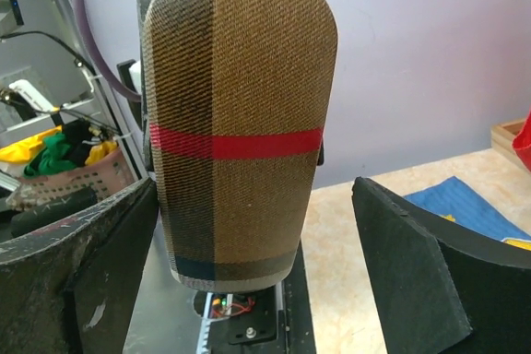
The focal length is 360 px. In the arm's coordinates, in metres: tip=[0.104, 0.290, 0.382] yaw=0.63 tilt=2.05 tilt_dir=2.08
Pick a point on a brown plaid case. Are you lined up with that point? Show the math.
Brown plaid case: pixel (240, 35)
Going straight down, the gripper lands at: (274, 244)
Error right in the image: about 0.009 m, ignoring height (the point only appears left of the landing spot because of the viewpoint)
Error up in the image: about -0.024 m, ignoring height (the point only appears above the landing spot because of the viewpoint)
Image right, in the arm's axes = (cos(yaw), sin(yaw)) = (cos(0.63), sin(0.63)) = (0.808, 0.589)
Image up, in the arm's axes = (-sin(yaw), cos(yaw)) = (-0.589, 0.808)
Move = error right * image right + error up * image up = 0.009 * (0.808, 0.589) + (-0.024) * (-0.589, 0.808) = (0.021, -0.014) m
Goal = tip + move = (0.104, 0.290) + (0.021, -0.014) = (0.125, 0.276) m
Distance to move = sqrt(0.021^2 + (-0.014)^2) = 0.025 m
Lined up (within 0.02 m)? 0.025 >= 0.02, so no
